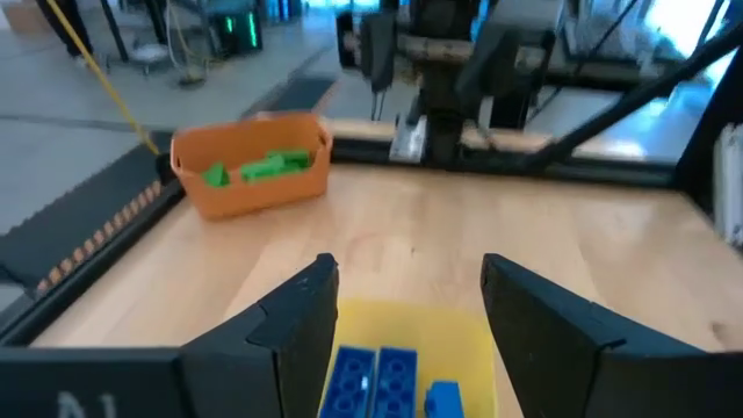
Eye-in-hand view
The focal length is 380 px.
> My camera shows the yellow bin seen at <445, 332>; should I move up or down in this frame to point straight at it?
Needs to go down.
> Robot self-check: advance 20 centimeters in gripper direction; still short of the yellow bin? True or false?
false
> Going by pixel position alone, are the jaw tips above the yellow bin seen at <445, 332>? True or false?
True.
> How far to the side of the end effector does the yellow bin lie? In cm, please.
4.7 centimeters to the right, approximately.
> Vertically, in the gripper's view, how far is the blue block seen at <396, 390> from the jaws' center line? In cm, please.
Looks like 16.9 centimeters down.
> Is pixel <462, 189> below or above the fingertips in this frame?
In the frame, pixel <462, 189> is above the fingertips.
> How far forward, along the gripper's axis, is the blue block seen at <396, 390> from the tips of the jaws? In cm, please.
The blue block seen at <396, 390> is 12.4 centimeters ahead.
